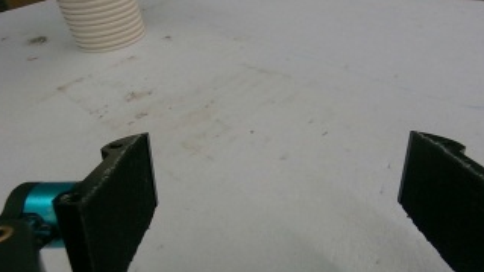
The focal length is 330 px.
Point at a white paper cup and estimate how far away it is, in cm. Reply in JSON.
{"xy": [100, 11], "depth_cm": 30.3}
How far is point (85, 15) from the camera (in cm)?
30.3
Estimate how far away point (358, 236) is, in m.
0.14
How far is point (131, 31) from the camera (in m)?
0.33
